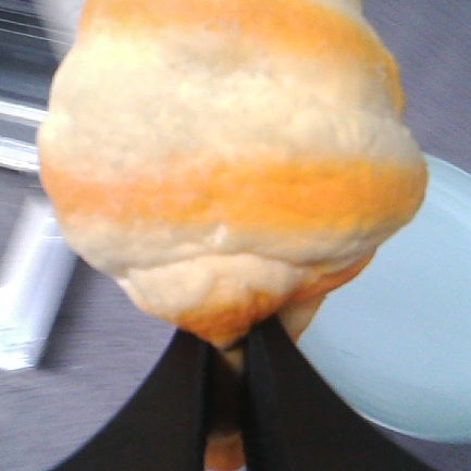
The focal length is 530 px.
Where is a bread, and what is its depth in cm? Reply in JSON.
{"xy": [227, 145], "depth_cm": 8.6}
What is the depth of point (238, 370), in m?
0.100
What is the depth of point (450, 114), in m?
0.456
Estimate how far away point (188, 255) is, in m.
0.092
